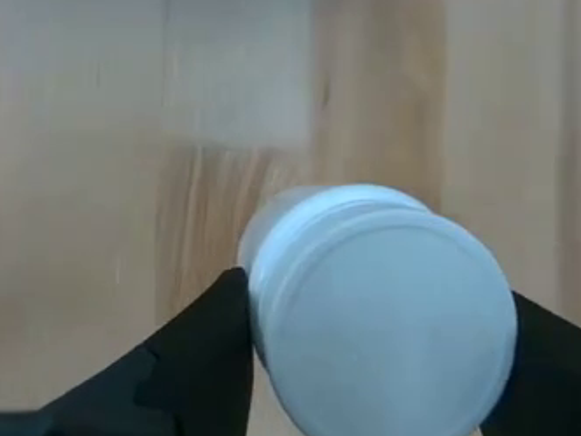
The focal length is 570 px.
| the cap seen at 275,317 or pixel 79,307 farther away | pixel 79,307 |
| estimated depth of pixel 217,365 (inches) | 2.9 |
| the cap seen at 275,317 / pixel 536,189 distance (inches) | 5.5 |
